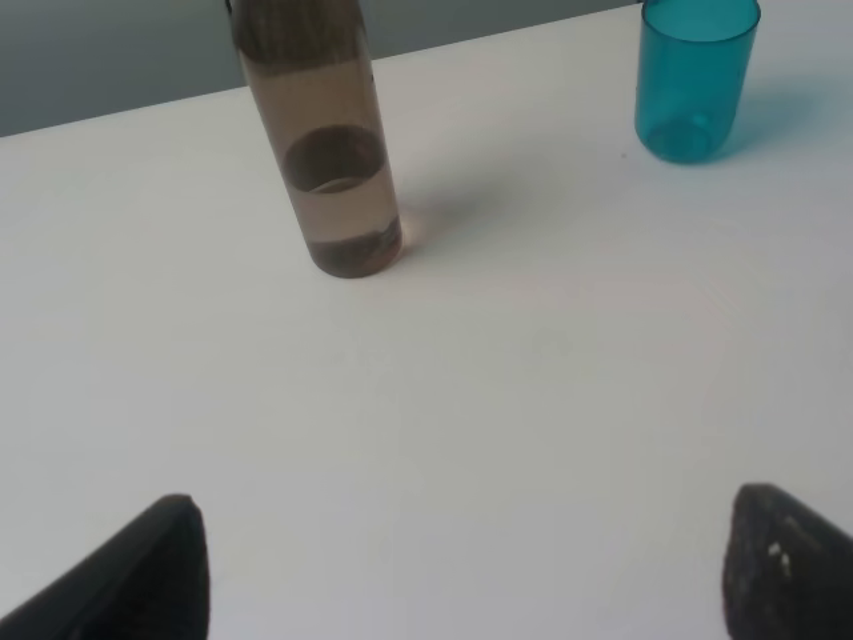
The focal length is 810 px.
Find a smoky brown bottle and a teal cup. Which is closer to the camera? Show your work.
Smoky brown bottle: at (303, 47), depth ≈ 37.6 cm
Teal cup: at (680, 103), depth ≈ 49.6 cm
Compare the depths: 37.6 < 49.6
Closer to the camera: smoky brown bottle
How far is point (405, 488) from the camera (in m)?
0.395
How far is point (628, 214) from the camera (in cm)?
50.5
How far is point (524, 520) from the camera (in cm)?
37.9
